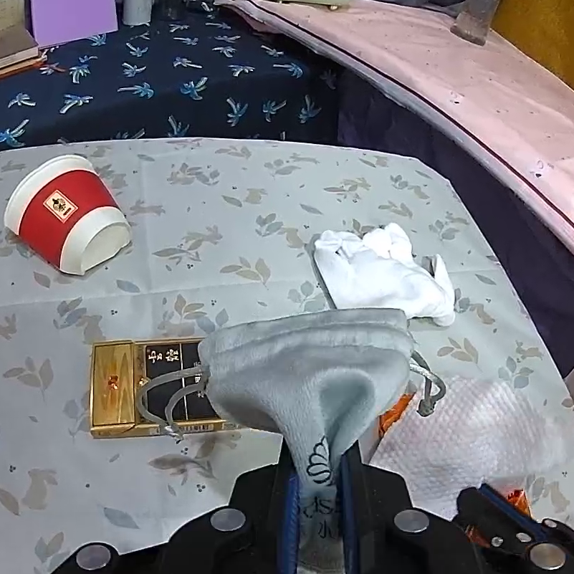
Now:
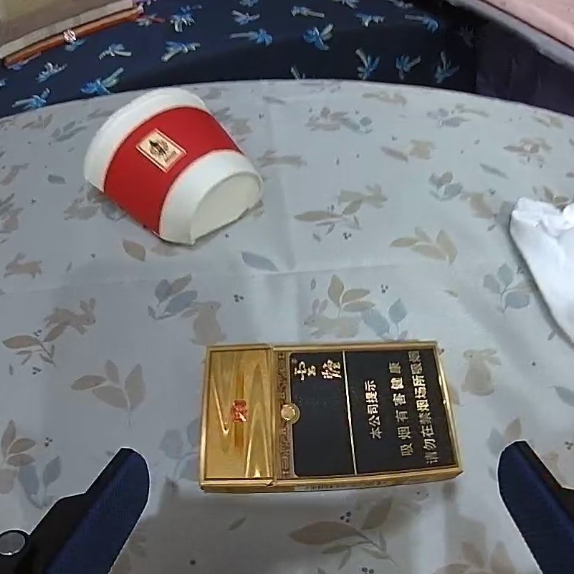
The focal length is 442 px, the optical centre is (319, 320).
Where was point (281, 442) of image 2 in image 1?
[140, 400]
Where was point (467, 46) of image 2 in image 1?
[330, 88]
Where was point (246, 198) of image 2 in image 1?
[120, 241]
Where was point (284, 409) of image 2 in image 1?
[141, 381]
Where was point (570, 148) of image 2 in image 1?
[389, 184]
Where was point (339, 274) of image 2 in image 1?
[182, 294]
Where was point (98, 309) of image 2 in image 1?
[18, 322]
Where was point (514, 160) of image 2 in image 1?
[331, 199]
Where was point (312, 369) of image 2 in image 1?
[159, 355]
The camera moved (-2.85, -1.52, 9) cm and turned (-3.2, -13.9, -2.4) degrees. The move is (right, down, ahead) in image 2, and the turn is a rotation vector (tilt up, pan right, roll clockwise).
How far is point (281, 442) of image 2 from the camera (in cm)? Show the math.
Match in image 1: (140, 400)
Lens distortion: too large to triangulate
Depth ≈ 15.0 cm
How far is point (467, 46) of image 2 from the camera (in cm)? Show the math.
Match in image 1: (330, 88)
Lens distortion: too large to triangulate
Depth ≈ 57.4 cm
